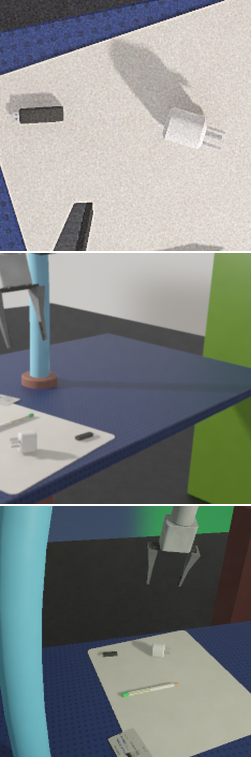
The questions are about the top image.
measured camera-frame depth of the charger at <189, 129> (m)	0.316
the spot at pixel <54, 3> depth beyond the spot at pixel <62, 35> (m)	0.837
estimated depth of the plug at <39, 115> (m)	0.363
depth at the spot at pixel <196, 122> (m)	0.317
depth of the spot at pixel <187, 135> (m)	0.317
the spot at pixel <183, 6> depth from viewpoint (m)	0.343
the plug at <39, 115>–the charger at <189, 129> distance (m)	0.130
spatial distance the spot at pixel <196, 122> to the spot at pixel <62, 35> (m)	0.139
